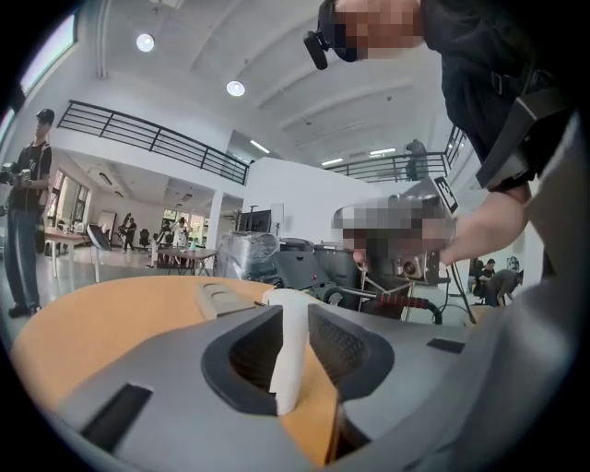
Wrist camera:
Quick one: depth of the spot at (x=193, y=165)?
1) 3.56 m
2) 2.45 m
1
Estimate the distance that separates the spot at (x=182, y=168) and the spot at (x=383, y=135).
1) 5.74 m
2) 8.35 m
2
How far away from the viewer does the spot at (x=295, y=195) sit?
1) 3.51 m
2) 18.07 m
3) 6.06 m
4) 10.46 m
1
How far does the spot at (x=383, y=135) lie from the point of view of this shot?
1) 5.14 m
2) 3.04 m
1
